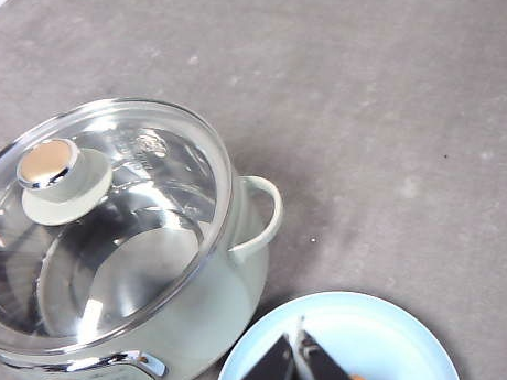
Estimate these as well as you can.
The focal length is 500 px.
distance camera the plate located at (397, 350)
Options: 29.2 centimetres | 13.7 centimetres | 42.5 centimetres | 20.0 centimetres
42.5 centimetres
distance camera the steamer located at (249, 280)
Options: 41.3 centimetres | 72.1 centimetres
41.3 centimetres
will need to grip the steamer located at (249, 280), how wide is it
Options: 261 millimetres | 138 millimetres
261 millimetres
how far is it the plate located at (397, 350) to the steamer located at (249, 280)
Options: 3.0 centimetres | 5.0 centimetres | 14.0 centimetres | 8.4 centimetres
14.0 centimetres
